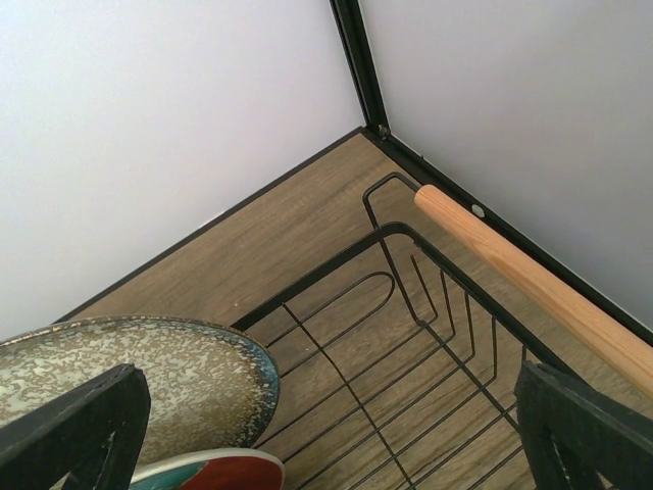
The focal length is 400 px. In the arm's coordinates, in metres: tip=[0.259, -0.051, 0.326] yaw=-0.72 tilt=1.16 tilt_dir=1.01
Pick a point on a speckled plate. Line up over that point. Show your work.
Speckled plate: at (211, 377)
Going straight down, the gripper lands: below the picture
Gap right in the picture ≈ -0.156 m
Gap up in the picture ≈ 0.084 m
Picture right, in the arm's axes = (cos(yaw), sin(yaw)) = (cos(-0.72), sin(-0.72)) = (0.752, -0.659)
Picture up, in the arm's axes = (-sin(yaw), cos(yaw)) = (0.659, 0.752)
Move = gap right × picture right + gap up × picture up = -0.156 × (0.752, -0.659) + 0.084 × (0.659, 0.752) = (-0.062, 0.166) m
Goal = tip + move = (0.259, -0.051) + (-0.062, 0.166) = (0.197, 0.115) m
Length of the move = √((-0.062)² + 0.166²) = 0.177 m
Lined up before moving (within 0.02 m)? 0.177 ≥ 0.02, so no
